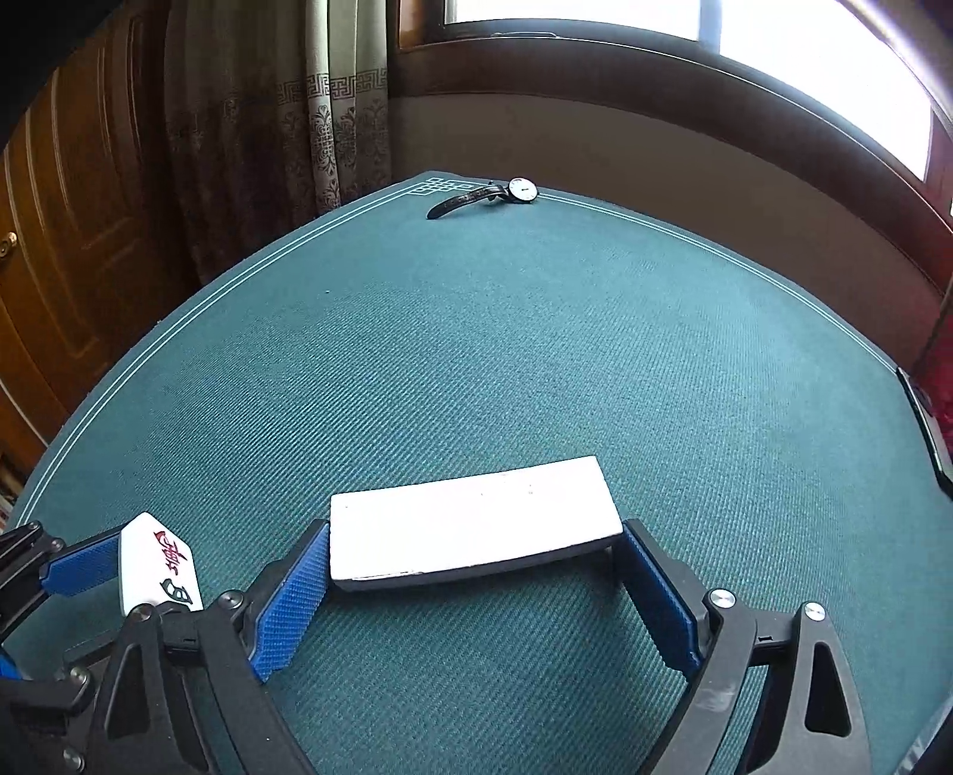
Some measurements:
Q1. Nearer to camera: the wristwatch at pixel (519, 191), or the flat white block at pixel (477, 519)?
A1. Going with the flat white block.

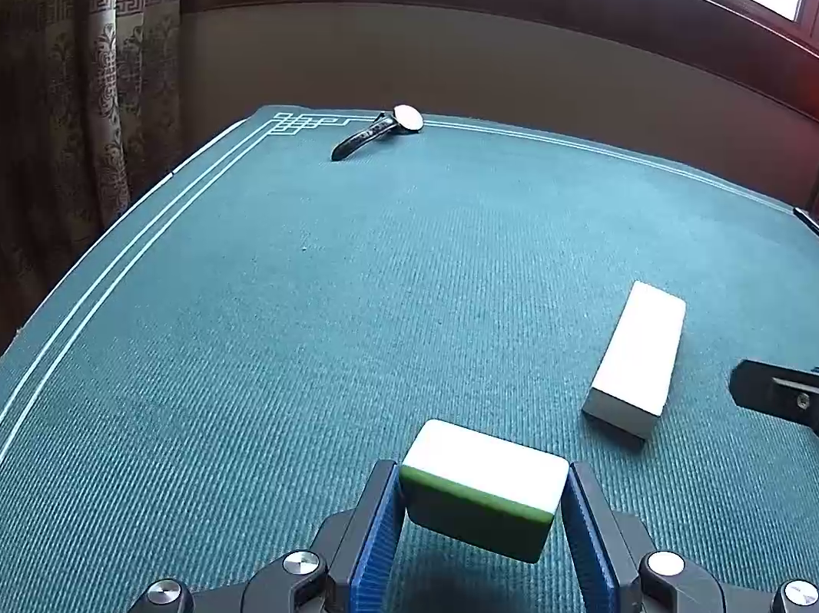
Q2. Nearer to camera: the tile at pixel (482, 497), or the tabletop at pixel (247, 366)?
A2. Going with the tile.

